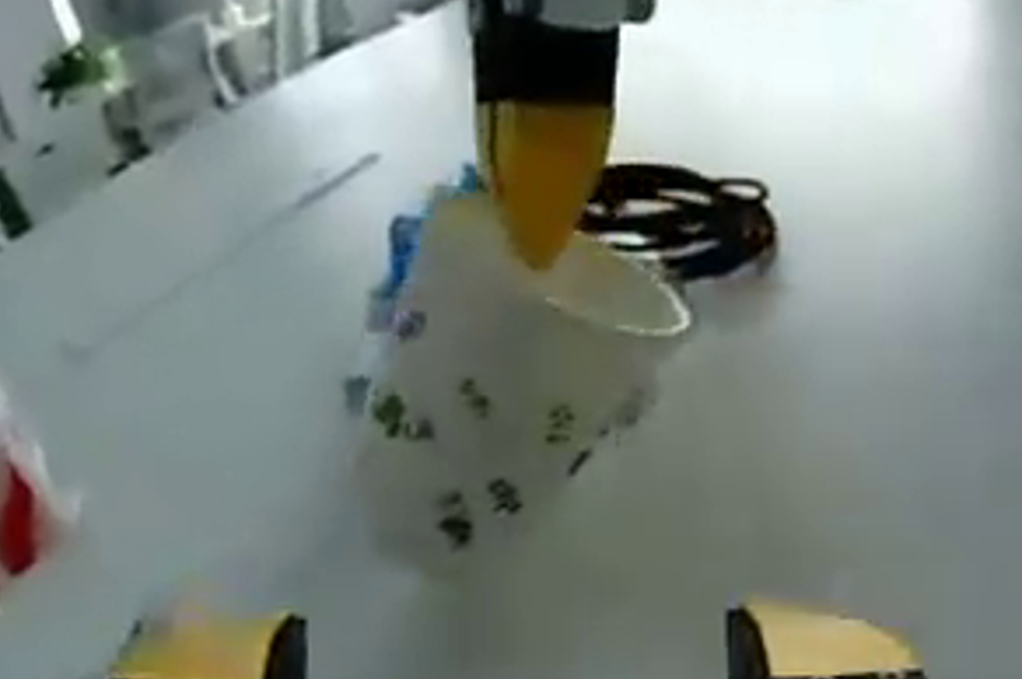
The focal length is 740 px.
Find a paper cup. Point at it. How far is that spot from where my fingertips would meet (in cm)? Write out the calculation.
Where the fingertips would meet: at (482, 592), depth ≈ 12.4 cm
Paper cup: at (516, 369), depth ≈ 15.1 cm
Forward = object depth - fingertip depth = 15.1 - 12.4 = 2.7 cm
Right of the fingertips ≈ 0.6 cm
Down from the fingertips ≈ -3.8 cm
Distance = √(forward² + right² + down²) = √(2.7² + 0.6² + (-3.8)²) = 4.7 cm
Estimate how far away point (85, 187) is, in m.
2.81
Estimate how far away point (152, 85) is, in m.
2.94
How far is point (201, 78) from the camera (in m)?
3.10
